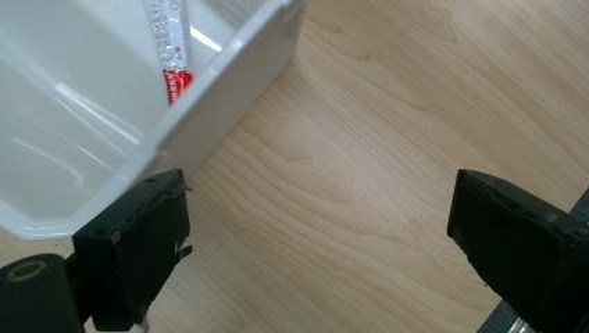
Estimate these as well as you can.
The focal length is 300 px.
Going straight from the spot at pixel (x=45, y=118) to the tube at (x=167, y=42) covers 4.2in.
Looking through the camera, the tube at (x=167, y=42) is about 9.1in away.
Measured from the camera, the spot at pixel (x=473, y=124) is 9.9in away.
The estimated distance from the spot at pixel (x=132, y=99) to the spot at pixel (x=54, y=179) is 3.2in.
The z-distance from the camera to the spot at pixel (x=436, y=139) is 9.8in.
